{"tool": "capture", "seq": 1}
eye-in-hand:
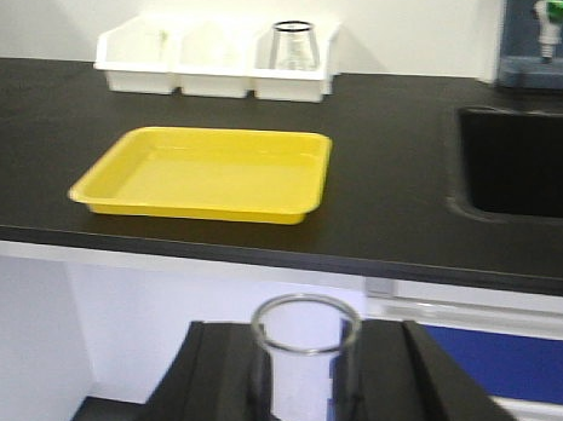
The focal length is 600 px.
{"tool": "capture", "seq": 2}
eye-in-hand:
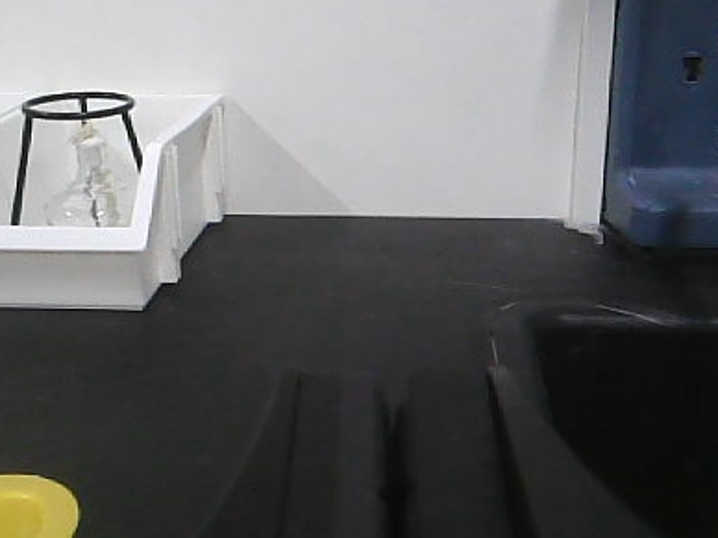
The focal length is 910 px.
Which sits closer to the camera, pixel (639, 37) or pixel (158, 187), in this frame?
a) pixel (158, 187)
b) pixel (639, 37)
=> a
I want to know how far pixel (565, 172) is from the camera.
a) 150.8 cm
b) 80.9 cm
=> b
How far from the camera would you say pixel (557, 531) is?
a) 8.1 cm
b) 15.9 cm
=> a
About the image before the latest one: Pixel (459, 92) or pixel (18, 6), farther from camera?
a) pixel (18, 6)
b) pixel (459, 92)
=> a
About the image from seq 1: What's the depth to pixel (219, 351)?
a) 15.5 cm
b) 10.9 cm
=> b
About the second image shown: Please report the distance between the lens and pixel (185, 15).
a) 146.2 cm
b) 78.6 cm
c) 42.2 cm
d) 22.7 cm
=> b
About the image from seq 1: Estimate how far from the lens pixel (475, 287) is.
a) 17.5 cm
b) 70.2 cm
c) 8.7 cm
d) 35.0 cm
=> b
